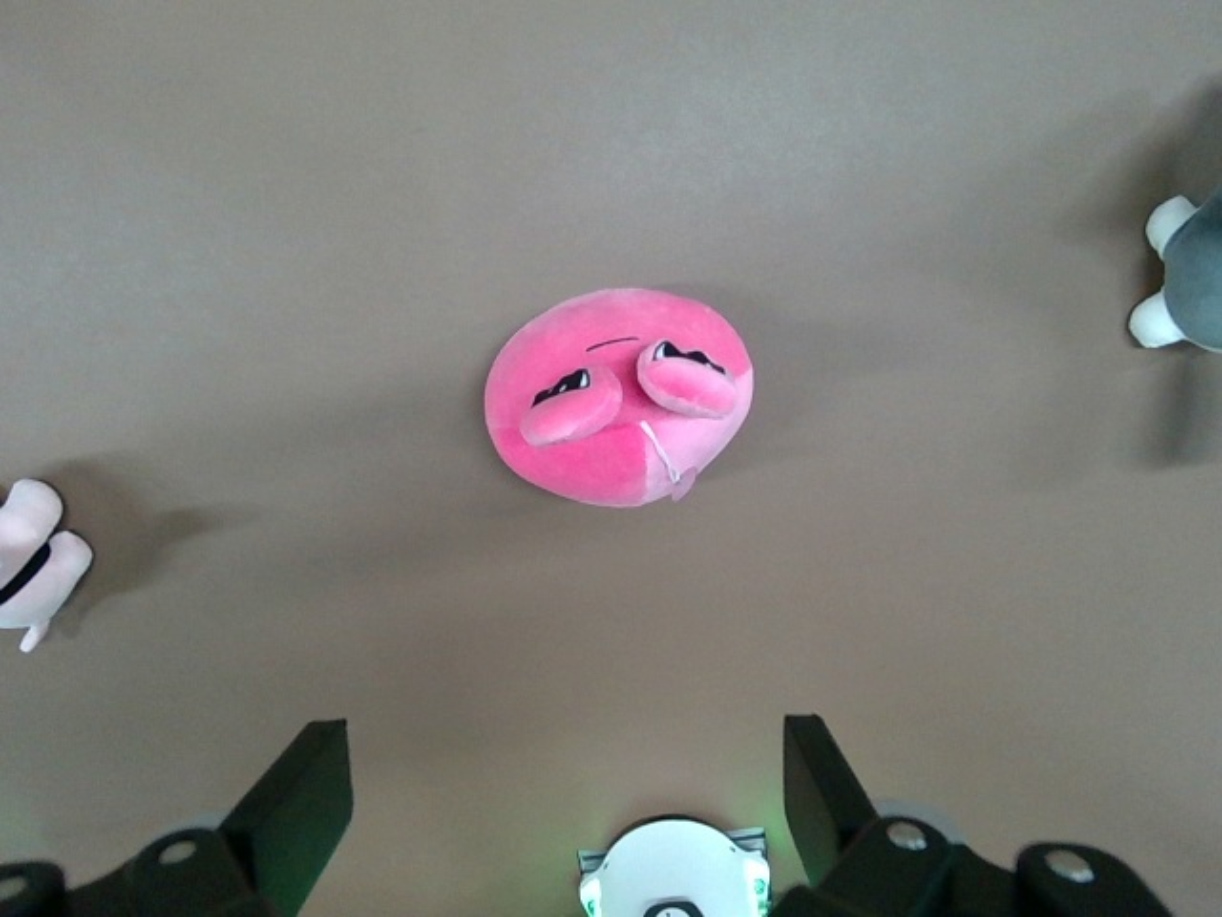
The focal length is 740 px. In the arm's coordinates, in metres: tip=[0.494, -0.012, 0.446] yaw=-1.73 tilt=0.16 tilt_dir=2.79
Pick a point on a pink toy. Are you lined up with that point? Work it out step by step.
Pink toy: pixel (615, 394)
Going straight down, the gripper lands at: (607, 431)
Gap right in the image ~ 0.007 m
Gap up in the image ~ 0.028 m
Image right, in the arm's axes = (cos(yaw), sin(yaw)) = (cos(-1.73), sin(-1.73)) = (-0.159, -0.987)
Image up, in the arm's axes = (-sin(yaw), cos(yaw)) = (0.987, -0.159)
Move = gap right * image right + gap up * image up = 0.007 * (-0.159, -0.987) + 0.028 * (0.987, -0.159) = (0.027, -0.011) m
New position = tip + move = (0.494, -0.012) + (0.027, -0.011) = (0.521, -0.023) m
Distance to move = sqrt(0.027**2 + (-0.011)**2) = 0.029 m
Lined up (within 0.02 m)? 0.029 >= 0.02, so no
